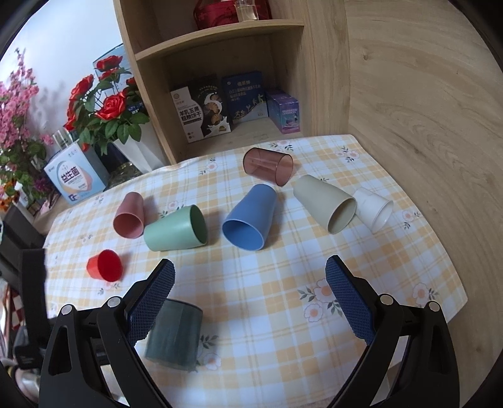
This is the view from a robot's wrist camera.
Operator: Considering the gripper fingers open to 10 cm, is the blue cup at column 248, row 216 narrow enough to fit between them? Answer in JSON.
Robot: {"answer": true}
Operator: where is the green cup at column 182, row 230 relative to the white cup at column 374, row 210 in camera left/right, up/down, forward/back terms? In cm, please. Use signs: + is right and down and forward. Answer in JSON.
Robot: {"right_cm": -31, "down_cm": 3, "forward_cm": 3}
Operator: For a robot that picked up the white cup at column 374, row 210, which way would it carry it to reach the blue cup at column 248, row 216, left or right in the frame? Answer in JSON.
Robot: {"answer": "left"}
